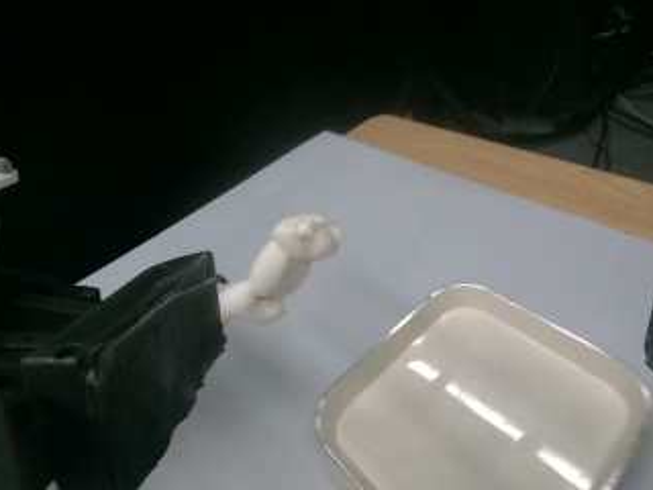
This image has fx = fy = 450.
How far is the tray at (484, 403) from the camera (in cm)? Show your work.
Actual size ≈ 18.0 cm
Edges: (331, 386), (645, 386)
Apparent size = 645 − 331 = 314 px
Distance from the camera = focal length × actual size ÷ apparent size = 450 × 18.0 ÷ 314 = 25.8 cm
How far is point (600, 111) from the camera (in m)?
1.655
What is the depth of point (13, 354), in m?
0.180
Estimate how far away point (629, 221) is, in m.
0.383
